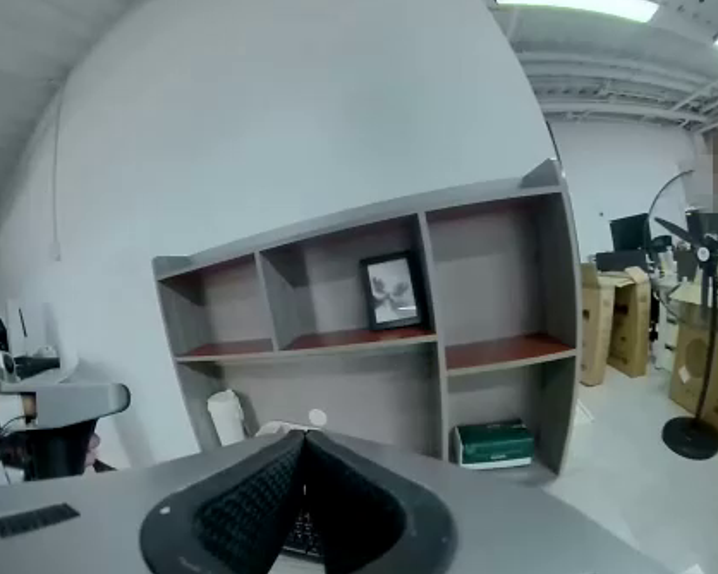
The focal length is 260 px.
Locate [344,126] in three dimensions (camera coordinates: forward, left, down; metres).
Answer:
(0.569, 0.023, -0.381)

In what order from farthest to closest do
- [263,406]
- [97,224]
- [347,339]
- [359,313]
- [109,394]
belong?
1. [97,224]
2. [263,406]
3. [359,313]
4. [347,339]
5. [109,394]

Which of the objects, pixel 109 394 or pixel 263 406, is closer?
pixel 109 394

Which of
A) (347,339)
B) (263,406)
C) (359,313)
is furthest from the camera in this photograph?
(263,406)

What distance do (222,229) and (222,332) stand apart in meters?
0.293

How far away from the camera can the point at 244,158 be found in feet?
2.004

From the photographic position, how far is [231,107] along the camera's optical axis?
23.83 inches

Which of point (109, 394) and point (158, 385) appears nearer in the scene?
point (109, 394)

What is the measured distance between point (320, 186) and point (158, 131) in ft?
2.143

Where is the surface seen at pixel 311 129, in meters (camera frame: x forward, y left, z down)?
(0.580, 0.103, -0.388)

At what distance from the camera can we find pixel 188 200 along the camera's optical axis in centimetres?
64.7

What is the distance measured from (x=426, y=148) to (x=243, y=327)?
0.632 m

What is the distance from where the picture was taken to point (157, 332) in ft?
2.304

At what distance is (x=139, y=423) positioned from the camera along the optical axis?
76.4cm

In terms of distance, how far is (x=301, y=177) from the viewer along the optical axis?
592 millimetres

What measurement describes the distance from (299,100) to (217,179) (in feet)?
1.011

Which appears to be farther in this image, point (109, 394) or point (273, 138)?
point (273, 138)

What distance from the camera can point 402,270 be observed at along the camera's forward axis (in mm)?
550

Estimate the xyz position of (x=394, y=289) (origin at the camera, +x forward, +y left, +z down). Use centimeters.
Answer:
(54.6, -7.3, 0.5)

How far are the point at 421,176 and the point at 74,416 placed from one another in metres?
0.658

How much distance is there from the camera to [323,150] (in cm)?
58.0

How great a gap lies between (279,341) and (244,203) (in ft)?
1.243

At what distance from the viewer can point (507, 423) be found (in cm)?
55.3
